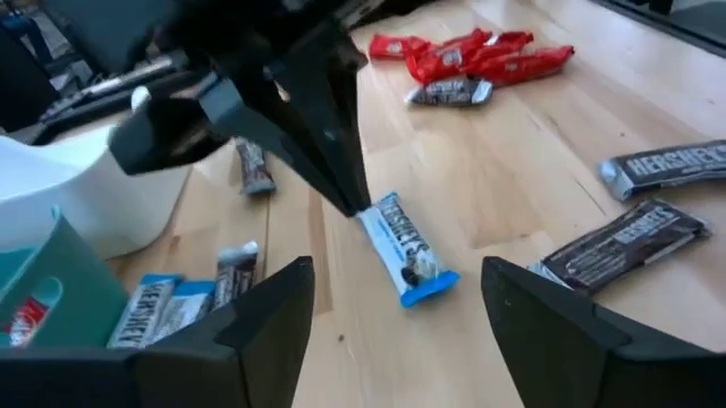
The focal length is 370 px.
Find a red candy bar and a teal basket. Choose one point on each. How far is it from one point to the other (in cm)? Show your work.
Red candy bar: pixel (513, 68), depth ≈ 31.4 cm
Teal basket: pixel (57, 272), depth ≈ 20.1 cm
Offset in the image plane ≈ 33.6 cm
Depth offset = 31.4 - 20.1 = 11.3 cm
Distance = √(offset in the image plane² + depth offset²) = √(33.6² + 11.3²) = 35.4 cm
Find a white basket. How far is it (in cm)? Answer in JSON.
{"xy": [96, 202], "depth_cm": 25.5}
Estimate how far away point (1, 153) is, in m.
0.356
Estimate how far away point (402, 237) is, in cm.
22.3
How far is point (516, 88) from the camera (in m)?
0.315
